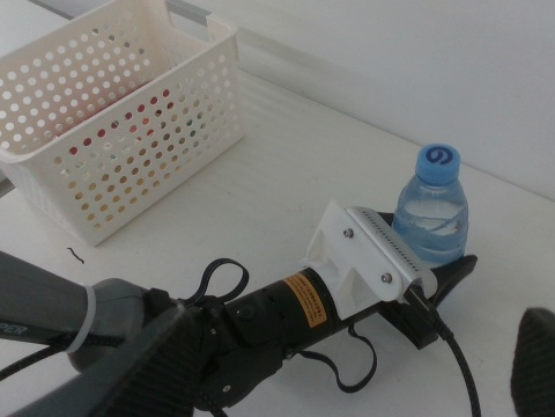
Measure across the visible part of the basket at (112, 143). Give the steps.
Actual size ≈ 26.6 cm
Edge pixels: (7, 176), (222, 20)
Size in pixels = √((222 − 7)² + (176 − 20)²) = 266 px
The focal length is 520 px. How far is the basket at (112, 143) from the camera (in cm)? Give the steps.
Depth = focal length × actual size / size in pixels = 520 × 26.6 / 266 = 52.0 cm
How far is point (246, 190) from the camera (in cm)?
60.6
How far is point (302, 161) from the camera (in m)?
0.63
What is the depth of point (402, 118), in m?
0.64
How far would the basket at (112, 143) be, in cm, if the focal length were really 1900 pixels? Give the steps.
Depth = focal length × actual size / size in pixels = 1900 × 26.6 / 266 = 190.0 cm
